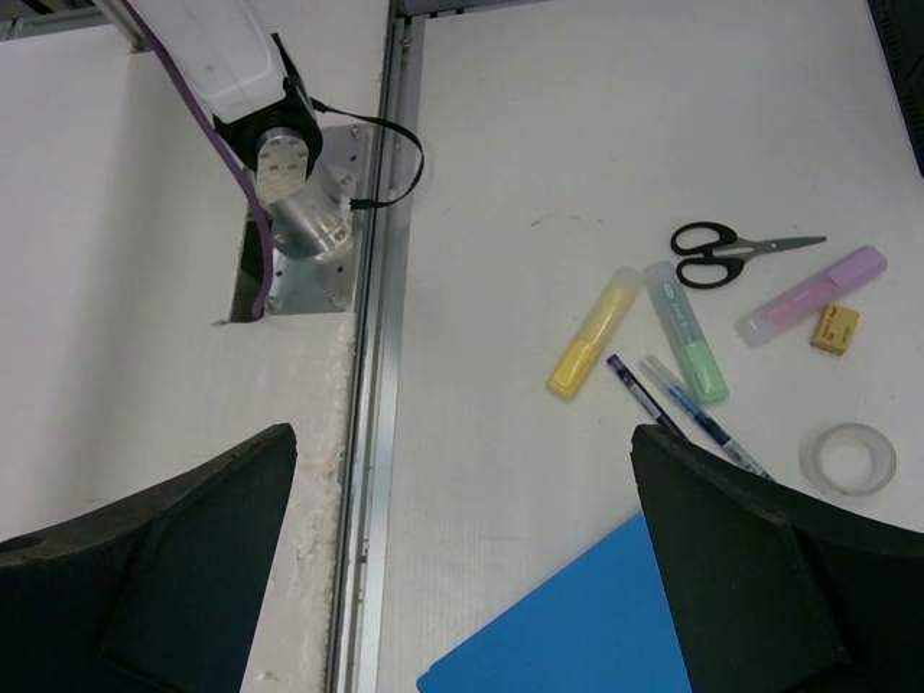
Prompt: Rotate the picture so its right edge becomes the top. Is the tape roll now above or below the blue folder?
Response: above

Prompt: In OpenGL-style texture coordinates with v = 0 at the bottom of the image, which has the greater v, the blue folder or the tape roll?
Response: the tape roll

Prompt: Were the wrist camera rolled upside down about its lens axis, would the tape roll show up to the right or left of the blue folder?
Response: left

